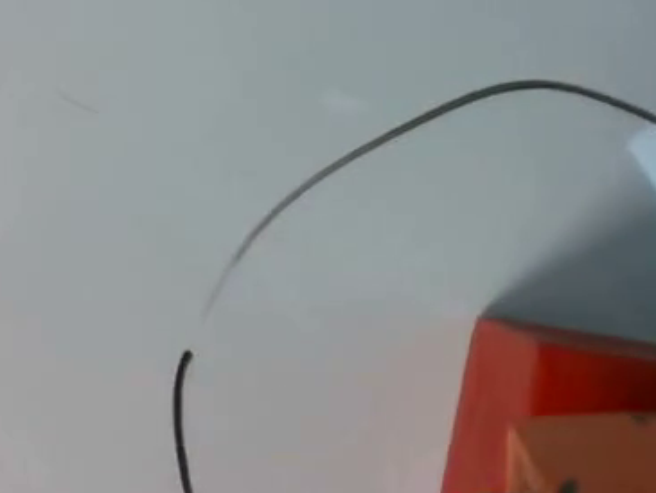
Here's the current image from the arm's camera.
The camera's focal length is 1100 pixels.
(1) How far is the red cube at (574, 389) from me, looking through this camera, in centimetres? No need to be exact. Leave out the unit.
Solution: 14
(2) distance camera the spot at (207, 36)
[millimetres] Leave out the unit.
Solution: 207
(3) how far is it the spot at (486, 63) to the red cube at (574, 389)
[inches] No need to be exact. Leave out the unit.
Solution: 4
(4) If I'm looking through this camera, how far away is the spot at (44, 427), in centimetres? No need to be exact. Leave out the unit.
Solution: 21
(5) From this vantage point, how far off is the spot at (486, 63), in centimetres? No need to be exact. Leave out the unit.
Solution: 21
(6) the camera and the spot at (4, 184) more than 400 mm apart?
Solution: No.
